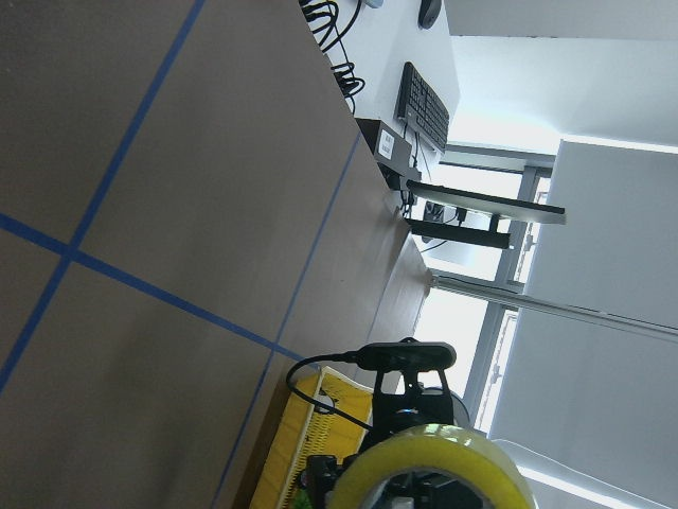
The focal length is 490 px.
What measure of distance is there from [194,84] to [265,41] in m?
0.13

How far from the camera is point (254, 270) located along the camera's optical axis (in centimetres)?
65.9

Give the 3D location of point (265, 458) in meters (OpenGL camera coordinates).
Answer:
(-0.119, -0.325, -0.792)

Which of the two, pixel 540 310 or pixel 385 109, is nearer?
pixel 385 109

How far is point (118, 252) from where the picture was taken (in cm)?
45.4

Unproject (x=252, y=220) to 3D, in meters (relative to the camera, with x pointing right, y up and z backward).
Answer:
(-0.111, 0.047, -0.631)

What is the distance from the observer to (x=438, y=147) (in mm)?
1556

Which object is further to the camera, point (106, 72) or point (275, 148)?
point (275, 148)

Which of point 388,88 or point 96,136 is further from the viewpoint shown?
point 388,88

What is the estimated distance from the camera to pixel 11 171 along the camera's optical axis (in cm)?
35.4

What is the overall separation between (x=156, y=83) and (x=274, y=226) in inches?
10.63

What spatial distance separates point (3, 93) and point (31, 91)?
0.77 inches

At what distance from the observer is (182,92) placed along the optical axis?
484mm

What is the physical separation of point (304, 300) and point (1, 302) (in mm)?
481

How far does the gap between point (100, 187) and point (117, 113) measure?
2.54 inches

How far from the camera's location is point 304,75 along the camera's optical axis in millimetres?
671

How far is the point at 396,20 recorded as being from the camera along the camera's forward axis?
44.74 inches

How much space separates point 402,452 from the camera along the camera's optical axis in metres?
0.30

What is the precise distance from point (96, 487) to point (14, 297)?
8.85 inches

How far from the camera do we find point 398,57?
1.19 metres

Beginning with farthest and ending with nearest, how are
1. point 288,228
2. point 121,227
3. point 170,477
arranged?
point 288,228 > point 170,477 > point 121,227

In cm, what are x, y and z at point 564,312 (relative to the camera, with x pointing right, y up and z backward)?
(67.1, -16.6, -146.7)

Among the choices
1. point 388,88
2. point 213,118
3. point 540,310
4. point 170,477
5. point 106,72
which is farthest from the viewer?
point 540,310
